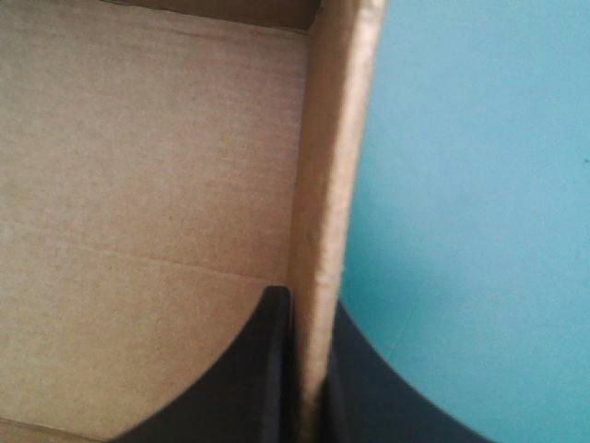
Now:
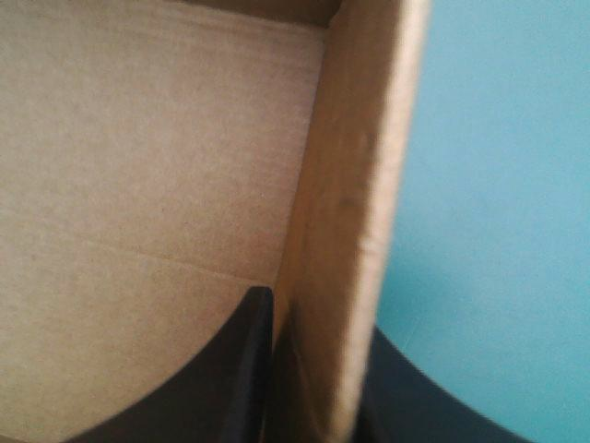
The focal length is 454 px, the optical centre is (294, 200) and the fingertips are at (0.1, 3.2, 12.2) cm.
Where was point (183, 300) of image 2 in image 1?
[196, 299]
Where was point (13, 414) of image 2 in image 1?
[55, 409]
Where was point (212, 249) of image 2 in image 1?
[218, 252]
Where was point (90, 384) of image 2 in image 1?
[121, 378]
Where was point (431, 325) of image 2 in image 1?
[425, 326]
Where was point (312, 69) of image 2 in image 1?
[301, 74]
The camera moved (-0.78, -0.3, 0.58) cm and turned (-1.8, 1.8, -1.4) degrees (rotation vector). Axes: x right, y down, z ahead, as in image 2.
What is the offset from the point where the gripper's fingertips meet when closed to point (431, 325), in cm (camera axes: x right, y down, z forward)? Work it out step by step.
Match in image 1: (425, 326)
Lens distortion: small
Without the rotation = (425, 326) rotated by (1.8, -1.8, 1.4) degrees = (406, 313)
Parallax in x = 406 - 431 = -25 px
Pixels from centre = 406 - 294 = 112 px
Depth = (focal length * move right - pixels from centre * move ahead) / parallax = (454 * (-0.78) - 112 * 0.58) / (-25) = (-354.12 - 64.96) / (-25) = -419.08 / (-25) = 16.8 cm
Right of the camera = (x - centre x) * depth / focal length = (431 - 294) * 16.8 / 454 = 5.1 cm
Down from the camera = (y - centre y) * depth / focal length = (325 - 200) * 16.8 / 454 = 4.6 cm
Offset = (right, down, depth) - fingertips = (5.1, 4.6, 16.8) - (0.1, 3.2, 12.2) = (5.0, 1.4, 4.6) cm
Between the fingers? no
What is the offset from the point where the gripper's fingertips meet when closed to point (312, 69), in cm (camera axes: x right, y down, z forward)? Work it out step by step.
Match in image 1: (301, 74)
Lens distortion: small
Without the rotation = (301, 74) rotated by (1.8, -1.8, 1.4) degrees = (290, 59)
Parallax in x = 290 - 312 = -22 px
Pixels from centre = 290 - 294 = -4 px
Depth = (focal length * move right - pixels from centre * move ahead) / parallax = (454 * (-0.78) - (-4) * 0.58) / (-22) = (-354.12 - (-2.32)) / (-22) = -351.8 / (-22) = 16.0 cm
Right of the camera = (x - centre x) * depth / focal length = (312 - 294) * 16.0 / 454 = 0.6 cm
Down from the camera = (y - centre y) * depth / focal length = (69 - 200) * 16.0 / 454 = -4.6 cm
Offset = (right, down, depth) - fingertips = (0.6, -4.6, 16.0) - (0.1, 3.2, 12.2) = (0.5, -7.8, 3.8) cm
Between the fingers? no
